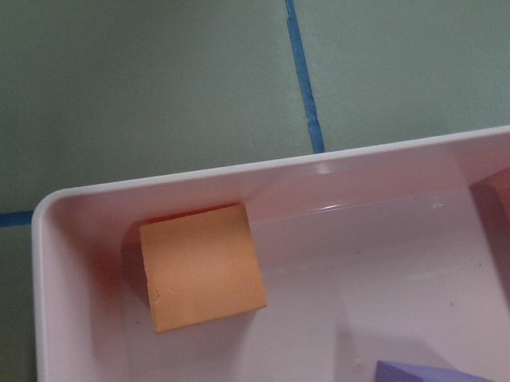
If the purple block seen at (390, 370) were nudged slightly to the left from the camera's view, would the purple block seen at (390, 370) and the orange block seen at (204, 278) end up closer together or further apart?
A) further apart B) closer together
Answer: B
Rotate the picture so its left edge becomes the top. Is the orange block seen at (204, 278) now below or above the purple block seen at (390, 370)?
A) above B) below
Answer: A
